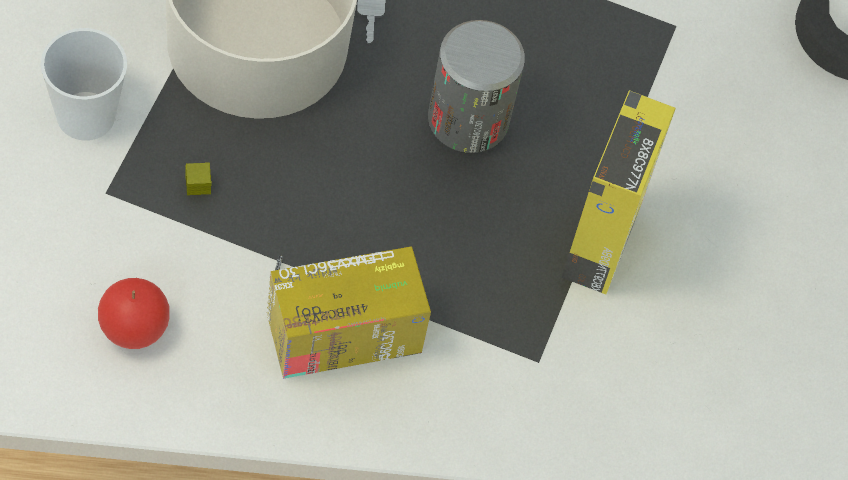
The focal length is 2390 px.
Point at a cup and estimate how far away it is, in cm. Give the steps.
Pixel: (84, 81)
Endpoints: (72, 29), (105, 133)
Size in pixels = sqrt((105 - 72)^2 + (133 - 29)^2) = 109 px
Physical size: about 9.7 cm
Distance = focal length * physical size / size in pixels = 2390 * 9.7 / 109 = 212.7 cm
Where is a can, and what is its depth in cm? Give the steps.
Pixel: (475, 86)
Endpoints: (463, 151), (489, 21)
Size in pixels = sqrt((489 - 463)^2 + (151 - 21)^2) = 133 px
Physical size: about 12.4 cm
Distance = focal length * physical size / size in pixels = 2390 * 12.4 / 133 = 222.8 cm
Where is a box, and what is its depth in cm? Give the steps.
Pixel: (347, 312)
Endpoints: (270, 326), (426, 297)
Size in pixels = sqrt((426 - 270)^2 + (326 - 297)^2) = 159 px
Physical size: about 13.6 cm
Distance = focal length * physical size / size in pixels = 2390 * 13.6 / 159 = 204.4 cm
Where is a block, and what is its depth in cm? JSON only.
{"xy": [198, 178], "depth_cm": 208.1}
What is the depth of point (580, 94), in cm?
219.1
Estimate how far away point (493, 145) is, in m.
2.145
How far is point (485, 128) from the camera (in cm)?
210.9
